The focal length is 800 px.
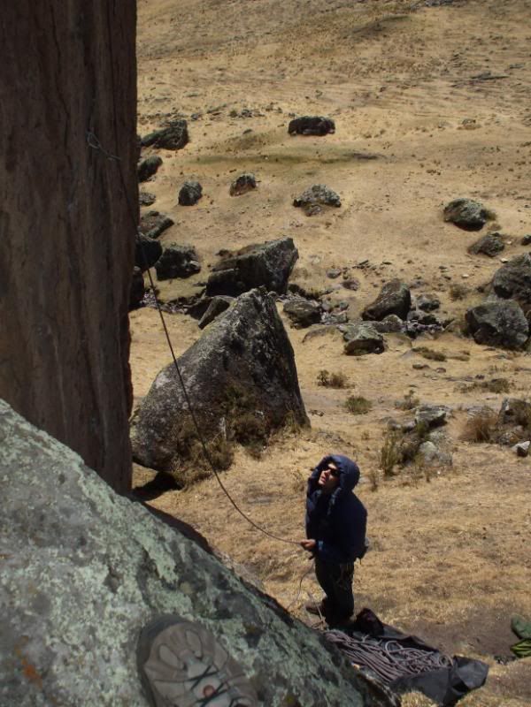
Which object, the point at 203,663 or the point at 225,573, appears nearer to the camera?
the point at 203,663

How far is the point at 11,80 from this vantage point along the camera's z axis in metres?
3.65

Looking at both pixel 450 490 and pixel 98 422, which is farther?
pixel 450 490

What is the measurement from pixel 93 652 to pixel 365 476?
21.1ft

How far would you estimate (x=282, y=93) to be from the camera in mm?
33500

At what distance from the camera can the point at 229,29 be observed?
1742 inches

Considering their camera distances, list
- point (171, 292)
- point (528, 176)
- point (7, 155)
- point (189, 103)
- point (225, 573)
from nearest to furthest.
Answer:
1. point (225, 573)
2. point (7, 155)
3. point (171, 292)
4. point (528, 176)
5. point (189, 103)

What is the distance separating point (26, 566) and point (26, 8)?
102 inches

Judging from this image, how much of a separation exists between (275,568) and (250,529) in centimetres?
85

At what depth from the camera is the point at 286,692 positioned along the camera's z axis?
2650mm

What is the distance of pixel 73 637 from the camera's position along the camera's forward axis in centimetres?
238

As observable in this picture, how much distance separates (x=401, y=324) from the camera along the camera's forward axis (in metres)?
16.2

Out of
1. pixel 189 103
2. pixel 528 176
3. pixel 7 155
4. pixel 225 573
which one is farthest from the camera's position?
pixel 189 103

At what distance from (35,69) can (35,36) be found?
0.15 meters

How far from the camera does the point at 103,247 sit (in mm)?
4828

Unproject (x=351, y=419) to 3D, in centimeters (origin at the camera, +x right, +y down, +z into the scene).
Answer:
(116, 89, 1084)

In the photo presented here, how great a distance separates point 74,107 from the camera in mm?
4188

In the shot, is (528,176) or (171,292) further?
(528,176)

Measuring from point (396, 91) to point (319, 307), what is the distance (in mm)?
17645

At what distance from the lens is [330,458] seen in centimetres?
499

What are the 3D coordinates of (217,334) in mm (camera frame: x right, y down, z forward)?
(-574, -226, 9570)

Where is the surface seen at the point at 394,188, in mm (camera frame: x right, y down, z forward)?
(3635, -4659, 22719)

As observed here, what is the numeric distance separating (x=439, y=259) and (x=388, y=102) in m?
13.9
